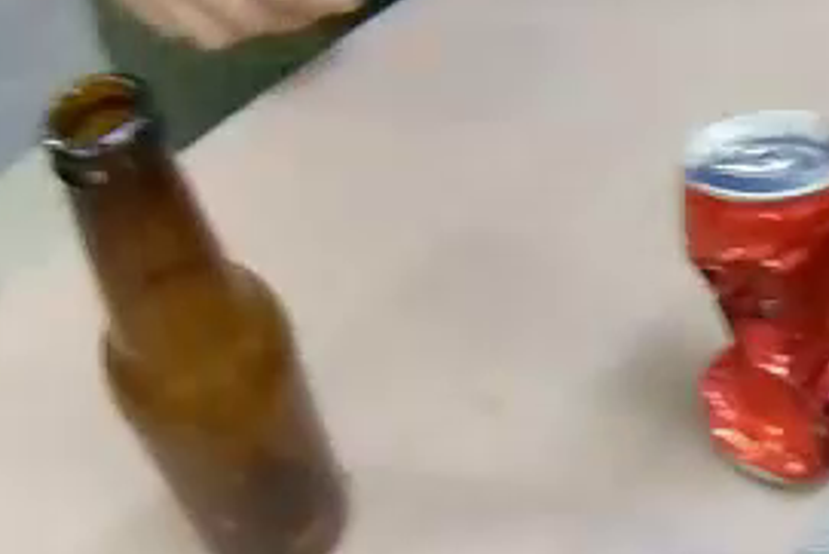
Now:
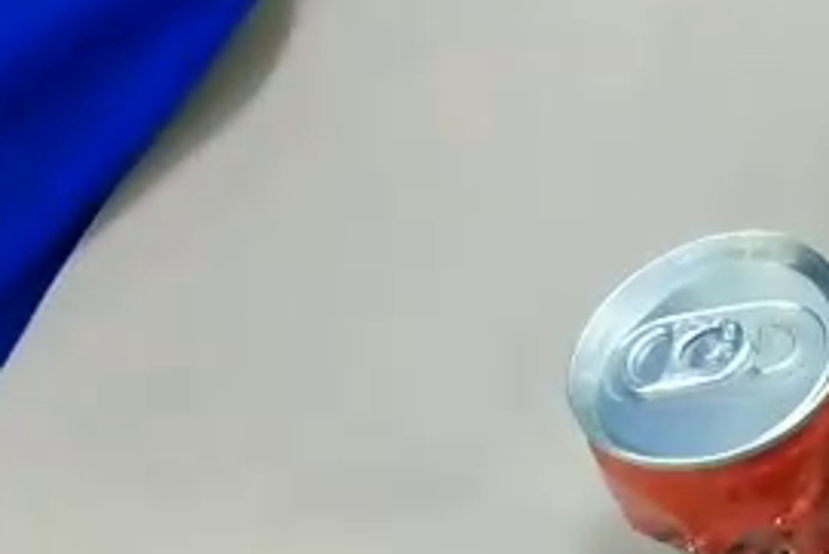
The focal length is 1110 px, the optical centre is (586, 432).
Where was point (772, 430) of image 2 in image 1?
[783, 192]
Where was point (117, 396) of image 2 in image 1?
[345, 141]
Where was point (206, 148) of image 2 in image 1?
[462, 11]
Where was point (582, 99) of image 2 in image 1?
[736, 72]
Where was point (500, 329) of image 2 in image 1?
[627, 189]
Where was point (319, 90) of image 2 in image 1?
[555, 3]
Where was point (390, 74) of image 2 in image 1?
[608, 11]
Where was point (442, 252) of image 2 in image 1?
[605, 130]
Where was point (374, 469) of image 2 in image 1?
[511, 242]
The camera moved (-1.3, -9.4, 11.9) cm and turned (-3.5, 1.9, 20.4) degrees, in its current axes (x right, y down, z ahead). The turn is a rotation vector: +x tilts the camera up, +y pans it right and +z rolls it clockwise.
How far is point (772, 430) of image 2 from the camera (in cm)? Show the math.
In image 1: (783, 192)
Lens distortion: small
Without the rotation = (783, 192) rotated by (3.5, -1.9, -20.4) degrees = (640, 74)
Parallax in y = 74 − 430 = -356 px
Pixels from centre = 74 − 432 = -358 px
Depth = (focal length × move down − pixels from centre × move ahead) / parallax = (1110 × (-9.4) − (-358) × 11.9) / (-356) = (-10434 − (-4260.2)) / (-356) = -6173.8 / (-356) = 17.3 cm
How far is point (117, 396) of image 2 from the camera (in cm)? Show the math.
In image 1: (345, 141)
Lens distortion: too large to triangulate
Depth ≈ 32.7 cm
